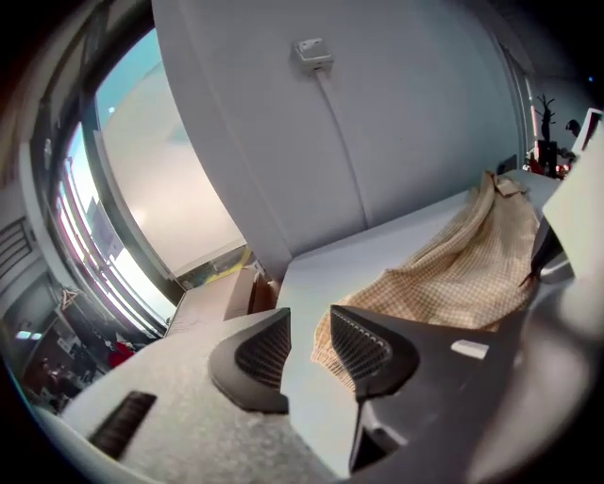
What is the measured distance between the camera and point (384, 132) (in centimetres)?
31.6

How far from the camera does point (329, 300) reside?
0.253 meters

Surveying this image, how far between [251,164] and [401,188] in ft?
1.462

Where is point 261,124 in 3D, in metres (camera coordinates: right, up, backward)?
(-0.104, 0.279, -0.279)

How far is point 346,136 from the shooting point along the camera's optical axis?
31.6cm

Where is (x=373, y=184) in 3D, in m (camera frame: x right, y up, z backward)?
(0.198, 0.163, -0.379)

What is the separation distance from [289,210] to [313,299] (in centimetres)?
23.5

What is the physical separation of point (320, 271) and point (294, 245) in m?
0.130

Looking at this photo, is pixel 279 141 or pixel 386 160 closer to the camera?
pixel 279 141

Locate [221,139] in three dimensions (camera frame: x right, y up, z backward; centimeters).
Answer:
(-20.3, 24.4, -27.2)

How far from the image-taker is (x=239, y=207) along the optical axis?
1.135 feet

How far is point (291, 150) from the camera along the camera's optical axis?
0.317 meters

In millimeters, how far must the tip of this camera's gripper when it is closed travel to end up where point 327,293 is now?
170

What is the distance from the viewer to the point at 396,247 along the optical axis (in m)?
0.290

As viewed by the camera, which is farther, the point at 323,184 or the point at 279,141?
the point at 323,184

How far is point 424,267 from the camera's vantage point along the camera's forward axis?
0.664ft

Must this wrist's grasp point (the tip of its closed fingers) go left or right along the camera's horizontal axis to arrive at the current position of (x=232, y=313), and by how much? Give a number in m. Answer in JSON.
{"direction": "left", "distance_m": 0.154}

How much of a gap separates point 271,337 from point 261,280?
0.362 metres

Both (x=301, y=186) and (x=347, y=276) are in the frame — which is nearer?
(x=347, y=276)

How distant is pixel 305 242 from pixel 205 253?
0.657 metres

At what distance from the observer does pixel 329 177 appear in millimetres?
358

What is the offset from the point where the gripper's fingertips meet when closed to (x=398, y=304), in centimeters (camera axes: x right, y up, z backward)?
(12.6, -3.9, -6.3)

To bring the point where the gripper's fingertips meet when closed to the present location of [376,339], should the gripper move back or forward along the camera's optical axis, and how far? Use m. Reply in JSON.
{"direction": "back", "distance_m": 0.056}

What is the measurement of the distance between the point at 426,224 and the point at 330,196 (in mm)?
267

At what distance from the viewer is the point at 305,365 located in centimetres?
16.7
